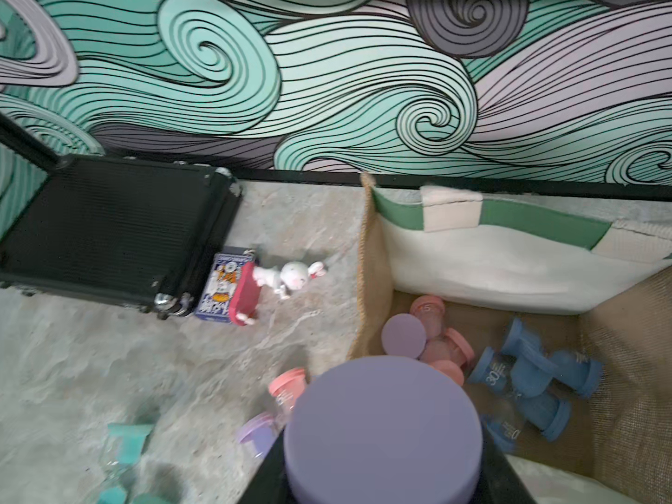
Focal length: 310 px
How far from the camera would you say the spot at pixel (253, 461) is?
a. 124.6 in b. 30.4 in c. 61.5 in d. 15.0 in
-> d.
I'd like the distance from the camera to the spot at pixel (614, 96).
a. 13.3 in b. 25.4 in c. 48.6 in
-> a.
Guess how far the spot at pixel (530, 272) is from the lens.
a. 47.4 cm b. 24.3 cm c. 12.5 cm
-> b.
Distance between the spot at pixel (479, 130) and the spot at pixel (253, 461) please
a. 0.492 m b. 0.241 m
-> a.
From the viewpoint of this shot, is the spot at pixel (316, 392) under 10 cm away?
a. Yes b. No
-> a.
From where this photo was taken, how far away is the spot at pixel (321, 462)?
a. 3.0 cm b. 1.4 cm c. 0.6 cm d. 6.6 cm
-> d.
